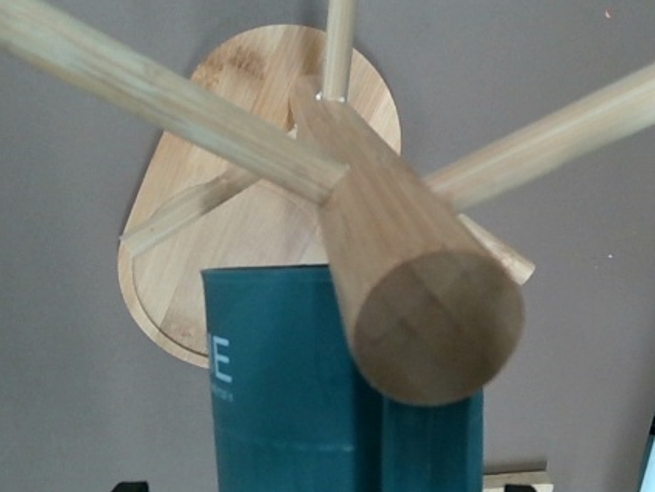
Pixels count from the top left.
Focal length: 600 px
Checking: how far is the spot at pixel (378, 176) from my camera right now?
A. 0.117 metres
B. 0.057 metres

A

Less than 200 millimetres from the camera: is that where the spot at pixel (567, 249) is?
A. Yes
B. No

B

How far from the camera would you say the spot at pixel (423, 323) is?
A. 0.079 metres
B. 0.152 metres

A

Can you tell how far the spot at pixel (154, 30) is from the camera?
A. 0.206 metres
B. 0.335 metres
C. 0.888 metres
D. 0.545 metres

B

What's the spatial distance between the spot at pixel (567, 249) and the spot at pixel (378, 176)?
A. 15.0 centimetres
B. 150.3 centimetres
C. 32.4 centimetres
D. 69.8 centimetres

C

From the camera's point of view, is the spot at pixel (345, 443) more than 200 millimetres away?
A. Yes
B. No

B

